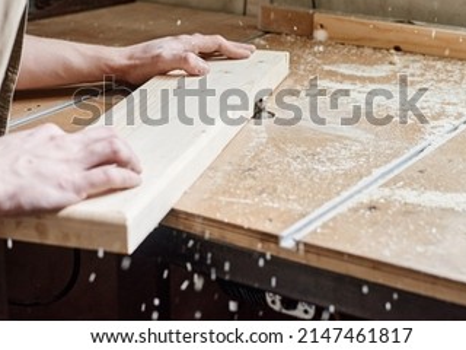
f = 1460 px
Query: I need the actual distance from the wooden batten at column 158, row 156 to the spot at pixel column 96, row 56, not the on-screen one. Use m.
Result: 0.37 metres
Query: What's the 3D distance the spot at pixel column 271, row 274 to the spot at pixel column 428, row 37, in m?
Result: 0.75 metres
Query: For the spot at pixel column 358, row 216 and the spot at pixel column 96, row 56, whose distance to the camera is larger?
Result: The spot at pixel column 96, row 56
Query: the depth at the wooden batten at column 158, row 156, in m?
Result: 1.79 metres
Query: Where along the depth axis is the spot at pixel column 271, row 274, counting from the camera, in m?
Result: 1.70 metres
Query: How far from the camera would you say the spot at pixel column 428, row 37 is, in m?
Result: 2.33 metres
